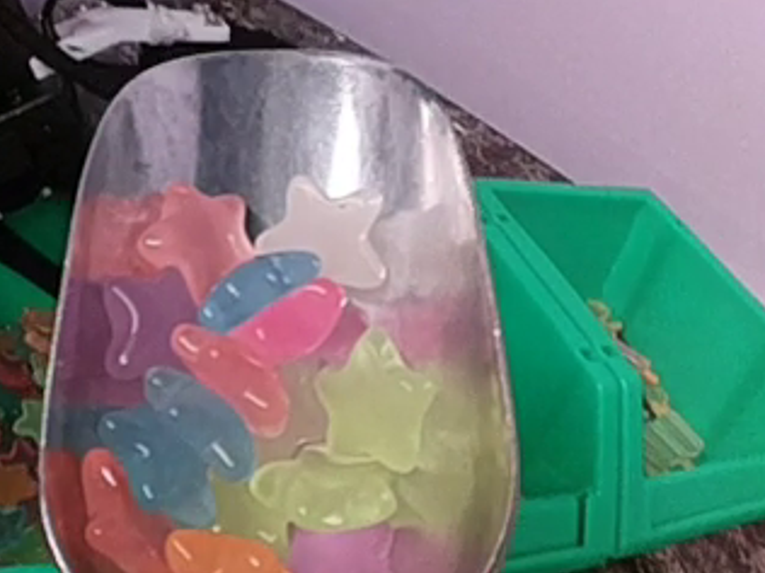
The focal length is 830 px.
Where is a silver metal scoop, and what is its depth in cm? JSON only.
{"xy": [257, 124], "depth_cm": 13.2}
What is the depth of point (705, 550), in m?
0.360
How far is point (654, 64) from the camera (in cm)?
53.9
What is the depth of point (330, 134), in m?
0.131
